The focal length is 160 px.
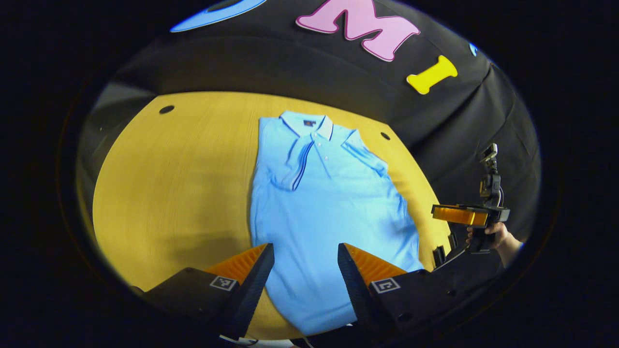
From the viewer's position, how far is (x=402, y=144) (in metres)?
0.707

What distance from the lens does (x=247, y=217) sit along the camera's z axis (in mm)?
216

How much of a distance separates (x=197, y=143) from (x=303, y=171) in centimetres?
24.6

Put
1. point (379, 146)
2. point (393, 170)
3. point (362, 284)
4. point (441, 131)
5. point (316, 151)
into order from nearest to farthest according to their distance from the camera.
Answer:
point (362, 284), point (316, 151), point (393, 170), point (379, 146), point (441, 131)

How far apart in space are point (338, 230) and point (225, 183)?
0.214 m

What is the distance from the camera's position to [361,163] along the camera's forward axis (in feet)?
1.384

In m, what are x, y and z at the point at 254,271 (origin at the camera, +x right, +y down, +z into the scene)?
(-0.041, 0.075, 0.085)

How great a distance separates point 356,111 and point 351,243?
2.075ft

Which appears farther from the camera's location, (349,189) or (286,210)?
(349,189)

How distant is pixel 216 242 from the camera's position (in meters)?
0.171

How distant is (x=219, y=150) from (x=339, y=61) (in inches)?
17.67

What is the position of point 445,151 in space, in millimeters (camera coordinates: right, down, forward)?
(752, -166, 634)

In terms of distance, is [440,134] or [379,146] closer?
[379,146]

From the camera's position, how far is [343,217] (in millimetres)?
277

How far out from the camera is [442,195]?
0.665 m

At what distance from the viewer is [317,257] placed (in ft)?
0.685

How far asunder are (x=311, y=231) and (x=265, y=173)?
13.8cm

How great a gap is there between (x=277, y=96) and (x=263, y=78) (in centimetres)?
11.5

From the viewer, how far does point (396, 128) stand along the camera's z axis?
778mm

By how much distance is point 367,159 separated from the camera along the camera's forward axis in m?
0.427

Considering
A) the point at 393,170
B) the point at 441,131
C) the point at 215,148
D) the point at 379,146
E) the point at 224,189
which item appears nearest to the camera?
the point at 224,189

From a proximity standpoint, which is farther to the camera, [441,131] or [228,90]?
[441,131]

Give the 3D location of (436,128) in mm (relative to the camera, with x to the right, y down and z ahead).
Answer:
(734, -327, 663)
